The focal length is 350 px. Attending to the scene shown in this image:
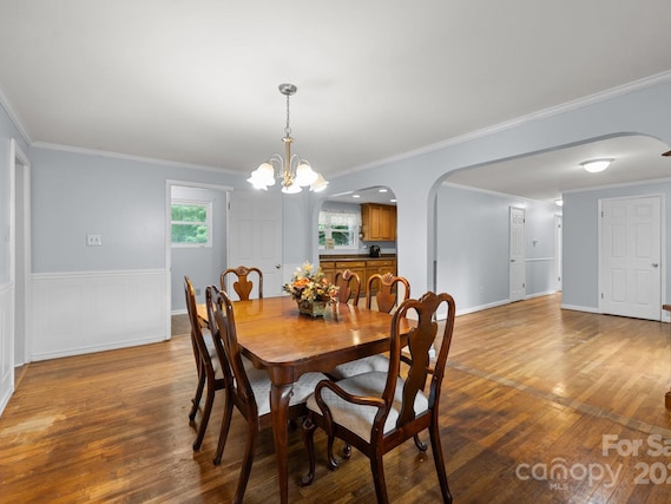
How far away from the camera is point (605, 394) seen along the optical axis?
279 centimetres

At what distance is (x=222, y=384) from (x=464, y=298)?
15.9ft

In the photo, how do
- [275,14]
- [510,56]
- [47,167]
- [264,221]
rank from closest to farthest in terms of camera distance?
[275,14] < [510,56] < [47,167] < [264,221]

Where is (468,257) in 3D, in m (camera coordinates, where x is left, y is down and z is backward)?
(-2.40, 0.11, -6.19)

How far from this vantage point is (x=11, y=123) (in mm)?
2972

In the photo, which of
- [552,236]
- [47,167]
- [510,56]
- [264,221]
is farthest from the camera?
[552,236]

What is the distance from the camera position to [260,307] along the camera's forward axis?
2.86m

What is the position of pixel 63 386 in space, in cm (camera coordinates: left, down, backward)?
(238, 118, -314)

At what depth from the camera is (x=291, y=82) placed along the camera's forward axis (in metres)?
2.40

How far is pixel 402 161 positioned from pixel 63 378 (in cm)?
411

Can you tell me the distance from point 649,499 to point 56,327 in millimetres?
5165

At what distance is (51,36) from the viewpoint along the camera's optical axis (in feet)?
6.31

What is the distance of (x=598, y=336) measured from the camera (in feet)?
14.9

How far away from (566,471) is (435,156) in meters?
2.92

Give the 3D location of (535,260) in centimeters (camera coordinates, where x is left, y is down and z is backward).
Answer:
(-461, 19, -787)

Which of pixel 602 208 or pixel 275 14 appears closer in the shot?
pixel 275 14

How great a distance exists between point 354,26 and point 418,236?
8.14ft

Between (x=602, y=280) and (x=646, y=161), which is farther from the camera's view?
(x=602, y=280)

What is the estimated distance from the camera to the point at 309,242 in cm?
575

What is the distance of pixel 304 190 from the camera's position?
567cm

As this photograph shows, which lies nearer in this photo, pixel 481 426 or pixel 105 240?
pixel 481 426

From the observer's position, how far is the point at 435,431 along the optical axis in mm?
1708

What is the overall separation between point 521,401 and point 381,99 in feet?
8.51
